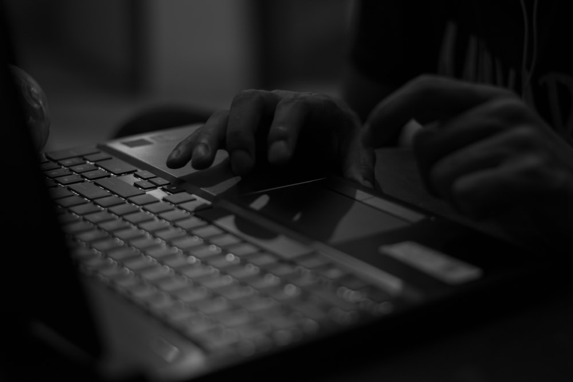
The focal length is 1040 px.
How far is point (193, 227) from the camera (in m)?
0.77
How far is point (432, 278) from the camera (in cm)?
68.7
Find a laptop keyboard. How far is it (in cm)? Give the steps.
Position in the image: (195, 261)
Endpoints: (49, 189), (384, 312)
Size in the image = √((384 − 49)² + (312 − 189)²) = 357 px
True size ≈ 24.0 cm
Distance from the camera = focal length × true size / size in the image = 1040 × 24.0 / 357 = 69.9 cm
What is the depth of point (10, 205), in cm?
59.2
